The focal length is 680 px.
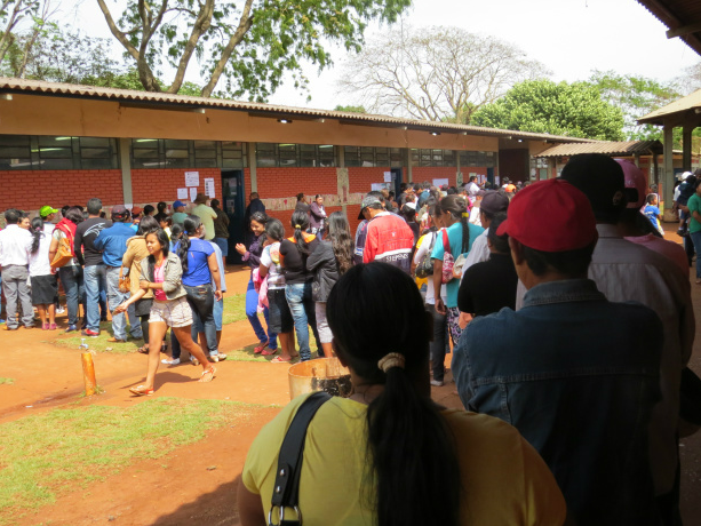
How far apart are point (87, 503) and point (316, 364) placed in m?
2.23

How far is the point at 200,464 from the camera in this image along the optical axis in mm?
5579

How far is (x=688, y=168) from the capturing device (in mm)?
21554

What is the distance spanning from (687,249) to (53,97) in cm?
1284

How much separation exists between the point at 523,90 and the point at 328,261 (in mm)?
37877

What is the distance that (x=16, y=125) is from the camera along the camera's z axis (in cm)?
1294

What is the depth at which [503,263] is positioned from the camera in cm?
412

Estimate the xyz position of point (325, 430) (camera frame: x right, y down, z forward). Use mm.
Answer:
(-55, 364, 1484)

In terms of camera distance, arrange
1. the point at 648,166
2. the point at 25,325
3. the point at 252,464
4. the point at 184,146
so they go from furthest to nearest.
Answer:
the point at 648,166 → the point at 184,146 → the point at 25,325 → the point at 252,464

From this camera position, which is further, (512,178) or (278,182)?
(512,178)

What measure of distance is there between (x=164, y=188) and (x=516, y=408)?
15097 millimetres

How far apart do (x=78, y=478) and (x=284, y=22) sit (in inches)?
781

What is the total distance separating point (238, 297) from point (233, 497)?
8.84 m

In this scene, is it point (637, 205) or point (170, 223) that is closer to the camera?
point (637, 205)

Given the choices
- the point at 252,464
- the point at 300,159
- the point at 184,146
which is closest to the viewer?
the point at 252,464

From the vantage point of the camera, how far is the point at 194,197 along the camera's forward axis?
16.7 m

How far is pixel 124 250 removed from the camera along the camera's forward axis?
10.9 m

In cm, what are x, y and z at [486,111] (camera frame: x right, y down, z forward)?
(871, -970, 4374)

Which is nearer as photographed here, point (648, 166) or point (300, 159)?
point (300, 159)

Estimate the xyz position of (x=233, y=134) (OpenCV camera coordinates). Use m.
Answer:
(-2.99, -3.30, 17.52)

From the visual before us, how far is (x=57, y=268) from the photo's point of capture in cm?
1140

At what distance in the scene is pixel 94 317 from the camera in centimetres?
1103

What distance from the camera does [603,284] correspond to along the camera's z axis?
2306 millimetres
